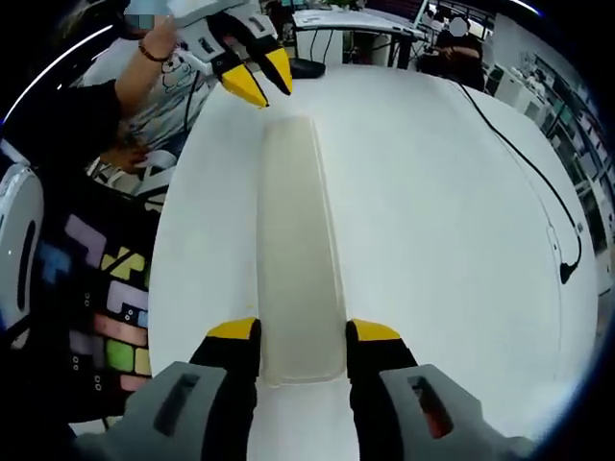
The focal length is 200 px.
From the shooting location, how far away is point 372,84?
28.0cm

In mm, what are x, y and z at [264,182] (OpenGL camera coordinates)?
(-30, 35, -146)

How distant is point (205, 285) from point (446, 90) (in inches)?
22.06

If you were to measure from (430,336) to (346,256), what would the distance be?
0.328 ft

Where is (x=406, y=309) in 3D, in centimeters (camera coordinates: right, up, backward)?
(8.0, -6.3, -13.6)

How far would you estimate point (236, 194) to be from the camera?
0.629ft

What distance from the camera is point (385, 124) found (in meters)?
0.227

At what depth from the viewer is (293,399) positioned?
0.113 metres

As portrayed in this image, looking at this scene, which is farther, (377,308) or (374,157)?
(374,157)

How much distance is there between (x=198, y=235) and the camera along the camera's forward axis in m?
0.175

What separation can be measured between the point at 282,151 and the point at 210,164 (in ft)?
0.367

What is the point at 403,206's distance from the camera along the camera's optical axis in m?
0.174

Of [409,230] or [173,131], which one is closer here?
[409,230]

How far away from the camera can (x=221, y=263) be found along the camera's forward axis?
163 mm

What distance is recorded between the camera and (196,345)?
13.3cm

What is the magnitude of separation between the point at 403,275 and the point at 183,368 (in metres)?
0.159

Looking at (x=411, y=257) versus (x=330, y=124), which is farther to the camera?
(x=330, y=124)

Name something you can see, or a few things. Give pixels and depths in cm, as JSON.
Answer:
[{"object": "cutlery case", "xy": [298, 240], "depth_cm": 12.4}]
